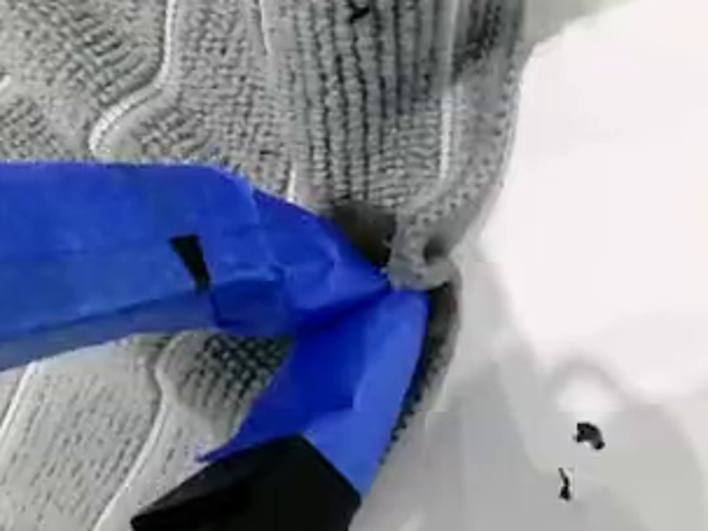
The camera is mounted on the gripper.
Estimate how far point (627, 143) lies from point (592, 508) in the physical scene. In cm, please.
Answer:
4.9 cm.
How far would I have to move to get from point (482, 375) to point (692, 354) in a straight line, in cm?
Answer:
2.9 cm.
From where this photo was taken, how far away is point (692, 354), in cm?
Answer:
12.5 cm.
